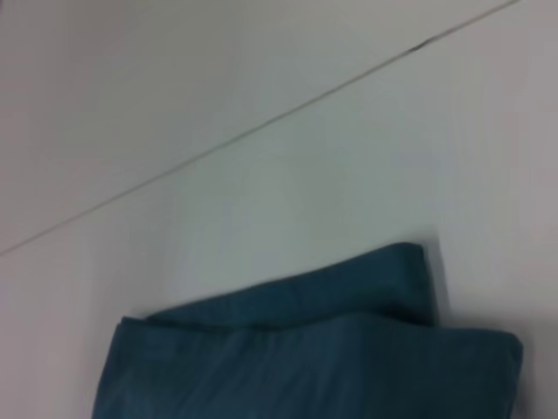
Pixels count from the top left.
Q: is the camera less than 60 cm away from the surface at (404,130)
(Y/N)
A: Y
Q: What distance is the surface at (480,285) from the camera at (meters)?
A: 0.238 m
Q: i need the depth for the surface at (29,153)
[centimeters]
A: 63.0 cm
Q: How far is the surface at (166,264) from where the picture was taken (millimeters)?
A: 392 mm
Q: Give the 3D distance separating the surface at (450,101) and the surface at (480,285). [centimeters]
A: 10.0 cm
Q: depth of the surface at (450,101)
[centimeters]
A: 28.0 cm
